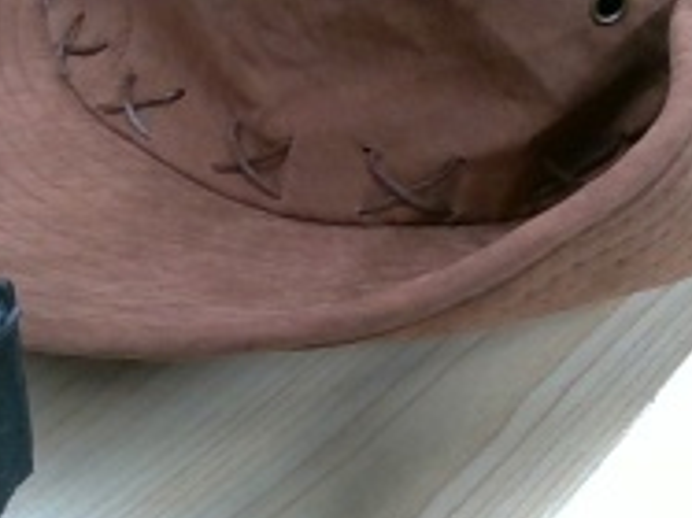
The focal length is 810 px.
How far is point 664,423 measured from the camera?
0.649ft

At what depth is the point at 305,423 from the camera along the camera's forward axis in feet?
0.63

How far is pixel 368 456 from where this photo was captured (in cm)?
18.9

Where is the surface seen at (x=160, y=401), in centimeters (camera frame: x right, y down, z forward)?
(-4.5, 3.5, 19.4)

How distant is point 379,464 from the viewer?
188 mm

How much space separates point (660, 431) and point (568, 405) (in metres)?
0.02

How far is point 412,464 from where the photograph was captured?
188 millimetres

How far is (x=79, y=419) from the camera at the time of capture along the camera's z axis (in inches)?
7.47

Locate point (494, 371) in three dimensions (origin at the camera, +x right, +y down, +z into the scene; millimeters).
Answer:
(37, 28, 203)

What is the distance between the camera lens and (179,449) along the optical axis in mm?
187

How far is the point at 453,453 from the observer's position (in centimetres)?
19.1

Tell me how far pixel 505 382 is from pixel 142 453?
90 mm

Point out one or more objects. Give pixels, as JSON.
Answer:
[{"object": "hat", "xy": [323, 61]}]

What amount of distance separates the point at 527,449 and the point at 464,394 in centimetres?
2.0
